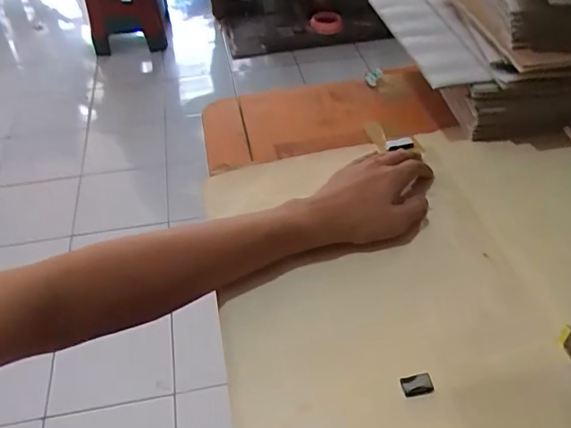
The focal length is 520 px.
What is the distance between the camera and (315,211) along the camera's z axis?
18.88 inches

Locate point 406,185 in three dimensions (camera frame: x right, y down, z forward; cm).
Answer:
(12.3, -2.9, 53.1)

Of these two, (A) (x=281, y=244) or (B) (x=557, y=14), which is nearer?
(A) (x=281, y=244)

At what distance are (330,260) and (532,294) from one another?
0.185 m

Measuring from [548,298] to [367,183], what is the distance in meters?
0.193

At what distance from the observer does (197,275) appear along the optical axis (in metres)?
0.458

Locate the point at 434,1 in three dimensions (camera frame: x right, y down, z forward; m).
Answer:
(0.214, -0.304, 0.750)

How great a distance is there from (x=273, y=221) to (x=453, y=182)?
223 millimetres

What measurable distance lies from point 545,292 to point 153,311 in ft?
1.150

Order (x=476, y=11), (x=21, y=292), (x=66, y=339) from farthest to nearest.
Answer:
(x=476, y=11) → (x=66, y=339) → (x=21, y=292)

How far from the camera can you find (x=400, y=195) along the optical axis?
1.679 ft

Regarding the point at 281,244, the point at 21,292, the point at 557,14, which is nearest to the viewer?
the point at 21,292

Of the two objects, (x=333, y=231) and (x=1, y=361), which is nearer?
(x=1, y=361)

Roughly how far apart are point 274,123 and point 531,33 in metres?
0.361

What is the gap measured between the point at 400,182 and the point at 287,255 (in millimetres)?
137

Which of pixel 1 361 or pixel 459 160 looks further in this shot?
pixel 459 160

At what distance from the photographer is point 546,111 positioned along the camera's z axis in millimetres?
629

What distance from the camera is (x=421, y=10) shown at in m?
0.725

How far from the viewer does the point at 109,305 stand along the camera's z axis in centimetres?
43.3

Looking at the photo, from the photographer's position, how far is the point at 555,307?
1.509 feet

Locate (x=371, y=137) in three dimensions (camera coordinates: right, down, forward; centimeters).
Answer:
(10.9, -9.7, 66.7)

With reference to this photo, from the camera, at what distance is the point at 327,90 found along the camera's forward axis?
30.07 inches

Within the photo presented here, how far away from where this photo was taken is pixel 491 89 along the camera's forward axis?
586mm
